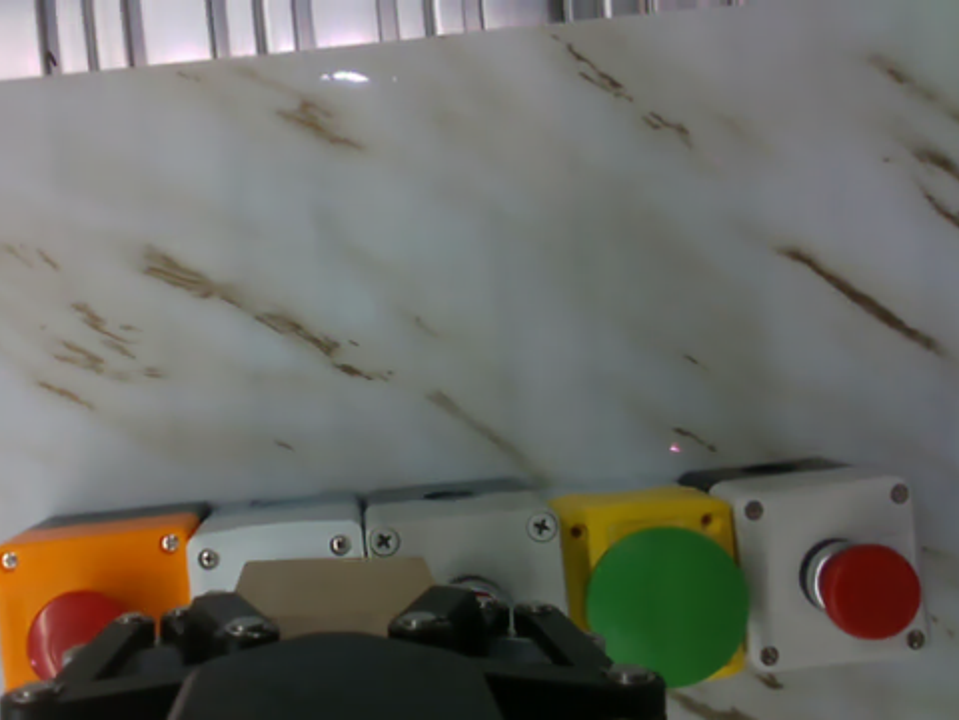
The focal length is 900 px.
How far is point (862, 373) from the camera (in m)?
0.422
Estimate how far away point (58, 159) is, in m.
0.423
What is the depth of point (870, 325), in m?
0.422
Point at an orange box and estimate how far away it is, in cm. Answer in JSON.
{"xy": [110, 553], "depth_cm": 36.1}
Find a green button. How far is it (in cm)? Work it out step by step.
Pixel: (666, 587)
Edges: (594, 569), (741, 635)
Apparent size = √((741 − 594)² + (635 − 569)²) = 161 px
Physical size ≈ 5.9 cm
Distance from the camera = focal length × physical size ÷ apparent size = 900 × 5.9 ÷ 161 = 33.0 cm
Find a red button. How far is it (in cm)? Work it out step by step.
Pixel: (870, 587)
Edges: (820, 592), (920, 592)
Apparent size = 920 − 820 = 100 px
Physical size ≈ 3.5 cm
Distance from the camera = focal length × physical size ÷ apparent size = 900 × 3.5 ÷ 100 = 31.5 cm
